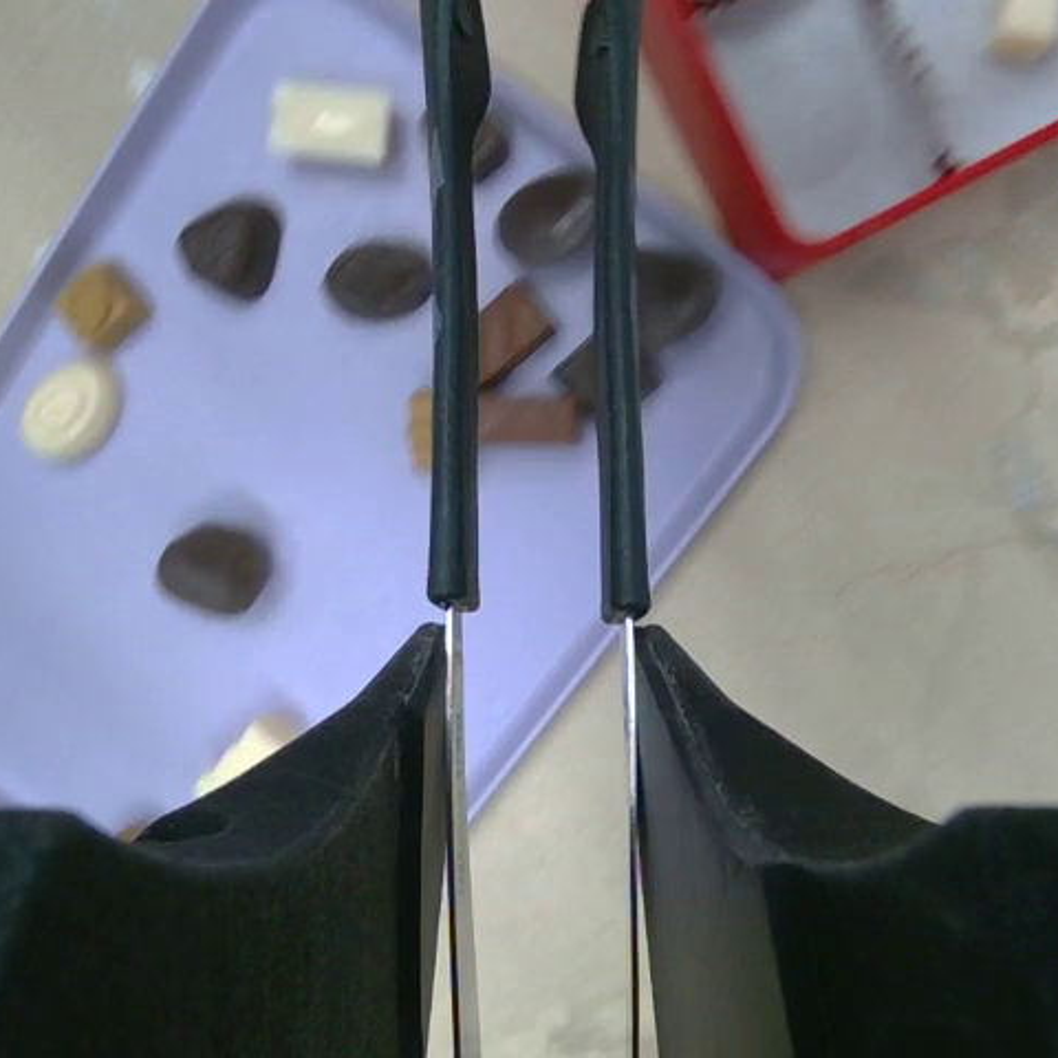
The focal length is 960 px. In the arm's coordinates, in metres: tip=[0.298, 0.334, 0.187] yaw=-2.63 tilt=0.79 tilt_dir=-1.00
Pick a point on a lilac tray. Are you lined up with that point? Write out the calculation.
Lilac tray: pixel (45, 684)
Where the gripper would land if lowered straight down: (579, 535)
Gap right in the image ≈ -0.189 m
Gap up in the image ≈ -0.053 m
Image right, in the arm's axes = (cos(yaw), sin(yaw)) = (cos(-2.63), sin(-2.63)) = (-0.872, -0.490)
Image up, in the arm's axes = (-sin(yaw), cos(yaw)) = (0.490, -0.872)
Move = gap right × image right + gap up × image up = -0.189 × (-0.872, -0.490) + (-0.053) × (0.490, -0.872) = (0.139, 0.139) m
Goal = tip + move = (0.298, 0.334) + (0.139, 0.139) = (0.437, 0.473) m
Length of the move = √(0.139² + 0.139²) = 0.197 m
Lined up (within 0.02 m)? 0.197 ≥ 0.02, so no
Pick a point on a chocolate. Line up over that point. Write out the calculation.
Chocolate: pixel (234, 236)
Where the gripper would land if lowered straight down: (579, 535)
Gap right in the image ≈ -0.107 m
Gap up in the image ≈ 0.096 m
Image right, in the arm's axes = (cos(yaw), sin(yaw)) = (cos(-2.63), sin(-2.63)) = (-0.872, -0.490)
Image up, in the arm's axes = (-sin(yaw), cos(yaw)) = (0.490, -0.872)
Move = gap right × image right + gap up × image up = -0.107 × (-0.872, -0.490) + 0.096 × (0.490, -0.872) = (0.140, -0.031) m
Goal = tip + move = (0.298, 0.334) + (0.140, -0.031) = (0.438, 0.303) m
Length of the move = √(0.140² + (-0.031)²) = 0.143 m
Already lined up (within 0.02 m)? 0.143 ≥ 0.02, so no
